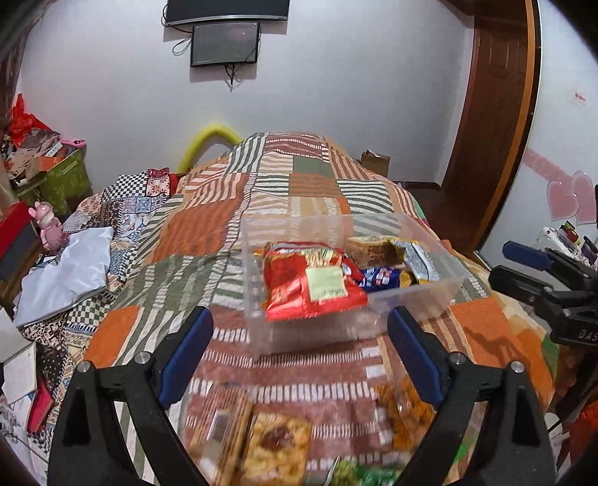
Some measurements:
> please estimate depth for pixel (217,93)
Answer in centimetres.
119.0 cm
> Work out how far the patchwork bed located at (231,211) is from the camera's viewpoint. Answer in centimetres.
42.2 cm
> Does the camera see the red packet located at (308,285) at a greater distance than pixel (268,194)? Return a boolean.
false
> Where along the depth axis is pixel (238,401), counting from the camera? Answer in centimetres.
16.8 cm
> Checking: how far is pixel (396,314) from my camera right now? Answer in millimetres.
100 mm
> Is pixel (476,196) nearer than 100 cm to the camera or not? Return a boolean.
false
